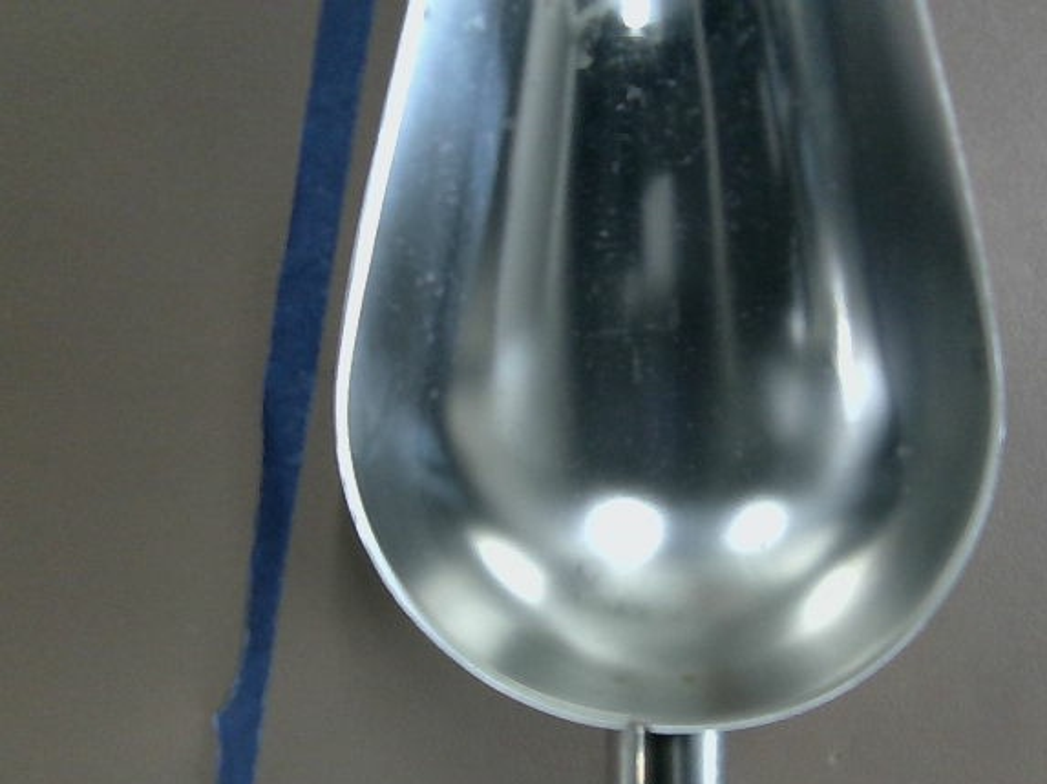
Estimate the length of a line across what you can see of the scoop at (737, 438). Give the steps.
Physical span ≈ 12.8 cm
Opposite edges: (338, 438), (1000, 438)
Span in the image = 1000 − 338 = 662 px
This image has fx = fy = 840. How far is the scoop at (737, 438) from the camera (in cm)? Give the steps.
Depth = focal length × physical span / span in the image = 840 × 12.8 / 662 = 16.2 cm
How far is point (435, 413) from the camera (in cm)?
14.9
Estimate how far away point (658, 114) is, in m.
0.151
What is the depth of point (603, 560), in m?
0.145
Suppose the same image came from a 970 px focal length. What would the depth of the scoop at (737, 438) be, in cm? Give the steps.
Depth = focal length × physical span / span in the image = 970 × 12.8 / 662 = 18.8 cm
